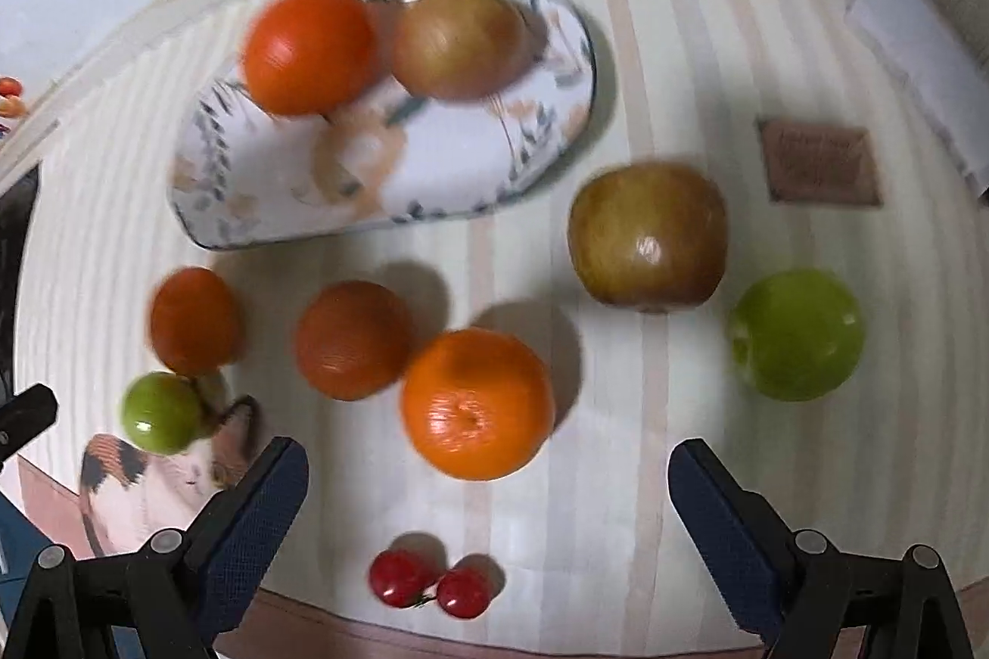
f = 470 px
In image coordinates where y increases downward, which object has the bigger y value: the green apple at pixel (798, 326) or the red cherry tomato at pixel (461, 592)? the red cherry tomato
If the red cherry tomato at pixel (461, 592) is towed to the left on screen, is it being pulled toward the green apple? no
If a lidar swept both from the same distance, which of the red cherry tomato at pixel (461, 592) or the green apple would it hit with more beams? the green apple
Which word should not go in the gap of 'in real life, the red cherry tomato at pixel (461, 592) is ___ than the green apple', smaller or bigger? bigger
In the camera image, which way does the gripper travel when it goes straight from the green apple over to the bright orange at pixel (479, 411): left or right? left
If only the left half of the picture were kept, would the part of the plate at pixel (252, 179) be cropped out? no
